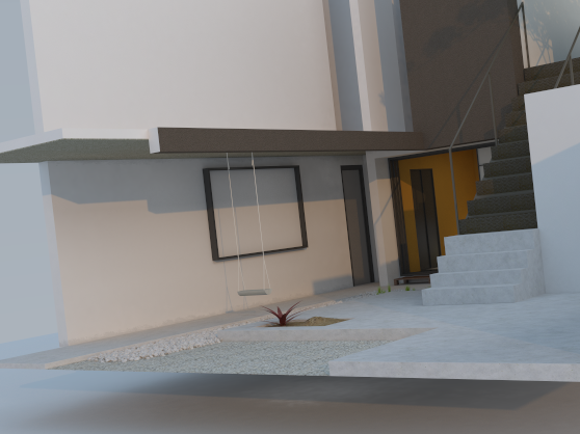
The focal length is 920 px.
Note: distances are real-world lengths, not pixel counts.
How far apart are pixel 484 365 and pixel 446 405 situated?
2.42 m

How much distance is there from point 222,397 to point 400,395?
2165 millimetres

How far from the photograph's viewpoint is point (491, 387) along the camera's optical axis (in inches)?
354

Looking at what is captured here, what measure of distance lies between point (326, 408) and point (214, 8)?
6678 millimetres

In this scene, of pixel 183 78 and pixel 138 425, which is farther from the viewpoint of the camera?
pixel 183 78

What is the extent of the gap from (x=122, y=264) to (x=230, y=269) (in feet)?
6.21

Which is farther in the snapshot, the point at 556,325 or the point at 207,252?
the point at 207,252

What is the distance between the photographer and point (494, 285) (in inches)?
388

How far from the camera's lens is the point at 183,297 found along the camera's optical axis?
40.6 feet

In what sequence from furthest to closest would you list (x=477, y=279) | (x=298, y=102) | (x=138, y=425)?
(x=298, y=102)
(x=477, y=279)
(x=138, y=425)

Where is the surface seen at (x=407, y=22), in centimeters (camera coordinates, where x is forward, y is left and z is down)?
(1359, -175, -289)

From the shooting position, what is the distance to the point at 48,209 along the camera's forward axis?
435 inches

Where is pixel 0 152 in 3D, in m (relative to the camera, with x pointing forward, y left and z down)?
(9.71, 2.97, -0.67)

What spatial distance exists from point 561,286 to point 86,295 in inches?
220

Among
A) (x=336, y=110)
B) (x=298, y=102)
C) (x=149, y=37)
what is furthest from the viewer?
(x=336, y=110)

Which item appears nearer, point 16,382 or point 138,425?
point 138,425

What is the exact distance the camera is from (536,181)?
10.1 m

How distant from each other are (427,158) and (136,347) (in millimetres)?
7259

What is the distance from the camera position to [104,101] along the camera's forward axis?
11687 mm

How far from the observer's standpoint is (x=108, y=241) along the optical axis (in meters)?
11.5

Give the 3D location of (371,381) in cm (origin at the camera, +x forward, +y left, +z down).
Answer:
(1012, -91, 183)

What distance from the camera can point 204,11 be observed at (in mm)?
13139

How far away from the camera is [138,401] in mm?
10646
